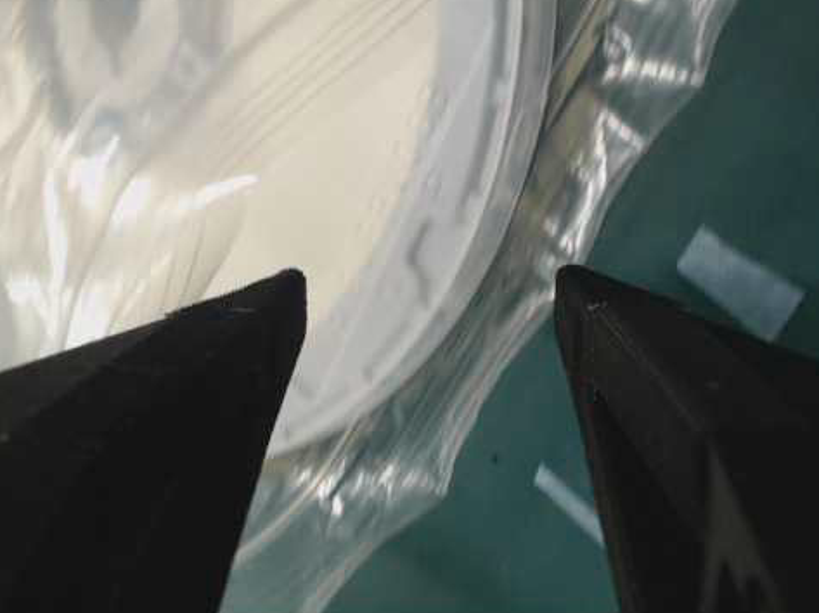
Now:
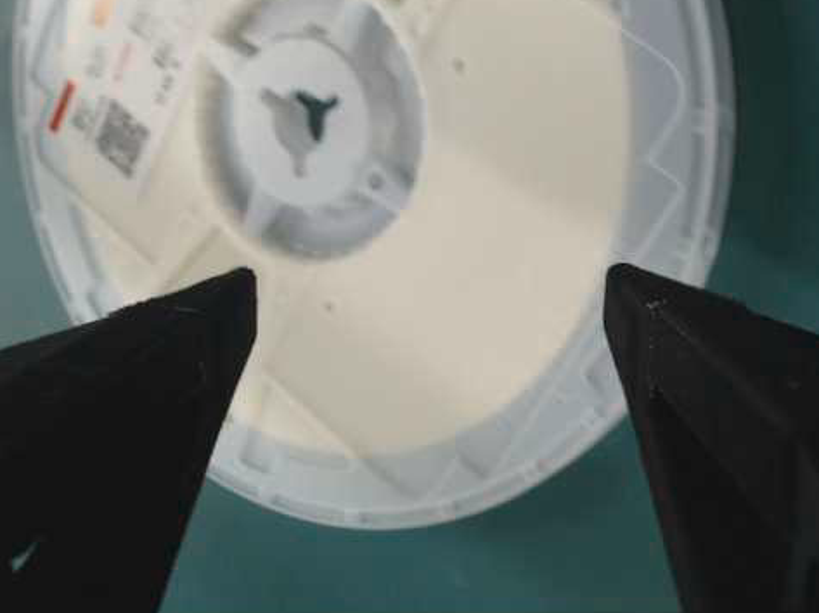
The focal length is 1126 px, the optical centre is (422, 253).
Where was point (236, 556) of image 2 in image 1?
out of view
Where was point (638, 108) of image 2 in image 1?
out of view
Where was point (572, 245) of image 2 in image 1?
out of view
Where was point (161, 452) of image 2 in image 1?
on the gripper
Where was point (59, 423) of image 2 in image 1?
on the gripper
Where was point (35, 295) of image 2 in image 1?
out of view
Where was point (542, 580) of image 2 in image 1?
out of view
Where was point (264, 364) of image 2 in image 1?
out of view
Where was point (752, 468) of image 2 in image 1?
on the gripper
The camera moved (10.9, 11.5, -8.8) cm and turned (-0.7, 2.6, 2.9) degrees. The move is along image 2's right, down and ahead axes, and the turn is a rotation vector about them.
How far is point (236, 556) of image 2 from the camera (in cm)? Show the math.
In image 1: out of view, so can't triangulate
Depth by eye ≈ 28.5 cm
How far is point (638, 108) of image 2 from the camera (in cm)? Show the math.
In image 1: out of view, so can't triangulate
Depth by eye ≈ 20.3 cm
